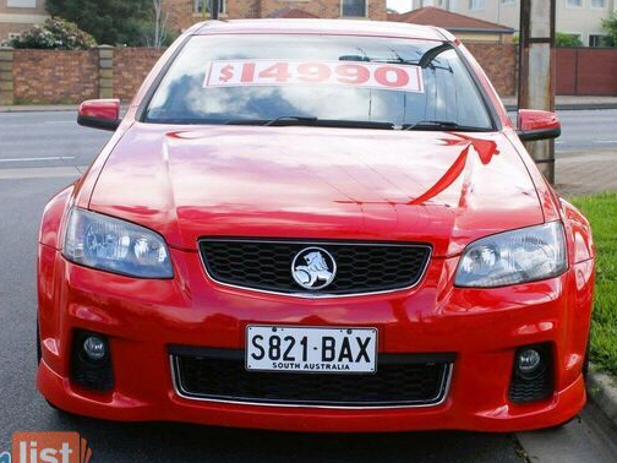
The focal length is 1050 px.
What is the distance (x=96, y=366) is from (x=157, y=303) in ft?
1.17

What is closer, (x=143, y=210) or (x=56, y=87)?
(x=143, y=210)

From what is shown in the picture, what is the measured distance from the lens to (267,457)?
145 inches

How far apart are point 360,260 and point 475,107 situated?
1.65m

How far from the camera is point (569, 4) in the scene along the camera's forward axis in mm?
61780

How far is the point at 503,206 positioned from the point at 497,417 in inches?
28.3

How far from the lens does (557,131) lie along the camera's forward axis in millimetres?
5035

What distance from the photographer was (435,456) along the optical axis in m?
3.75

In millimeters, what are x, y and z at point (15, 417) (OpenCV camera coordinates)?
(-1138, 720, 4058)

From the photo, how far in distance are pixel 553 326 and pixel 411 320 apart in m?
0.52

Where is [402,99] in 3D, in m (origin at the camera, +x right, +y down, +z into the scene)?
(0.42, -0.59, 4.71)

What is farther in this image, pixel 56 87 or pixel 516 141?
pixel 56 87

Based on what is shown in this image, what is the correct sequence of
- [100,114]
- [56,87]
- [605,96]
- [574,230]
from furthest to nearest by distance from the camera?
[605,96]
[56,87]
[100,114]
[574,230]

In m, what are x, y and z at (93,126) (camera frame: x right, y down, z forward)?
(-1.05, -0.51, 5.15)

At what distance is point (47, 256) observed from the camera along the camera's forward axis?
3667mm

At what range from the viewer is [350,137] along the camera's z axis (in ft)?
14.1

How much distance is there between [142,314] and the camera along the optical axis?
328cm

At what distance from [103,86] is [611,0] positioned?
1502 inches

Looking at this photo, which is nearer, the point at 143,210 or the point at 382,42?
the point at 143,210

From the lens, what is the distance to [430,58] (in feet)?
16.7

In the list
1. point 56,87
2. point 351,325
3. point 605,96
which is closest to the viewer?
point 351,325

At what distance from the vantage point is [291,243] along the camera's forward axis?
3.33m

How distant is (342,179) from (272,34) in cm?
174
